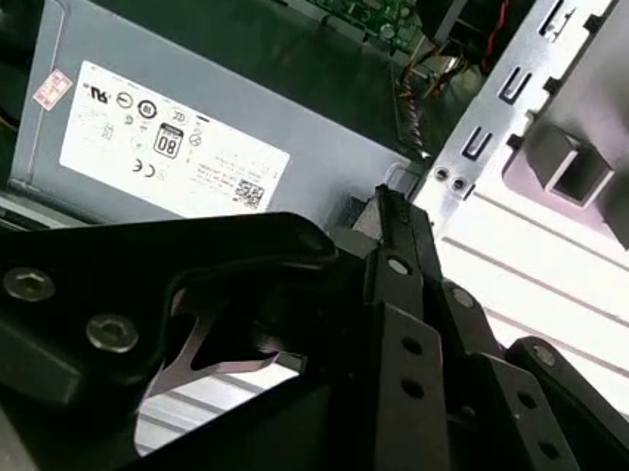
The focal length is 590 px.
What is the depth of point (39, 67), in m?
0.20
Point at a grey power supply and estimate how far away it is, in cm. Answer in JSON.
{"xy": [185, 96], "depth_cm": 20.4}
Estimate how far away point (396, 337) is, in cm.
9.3
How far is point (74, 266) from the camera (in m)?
0.08
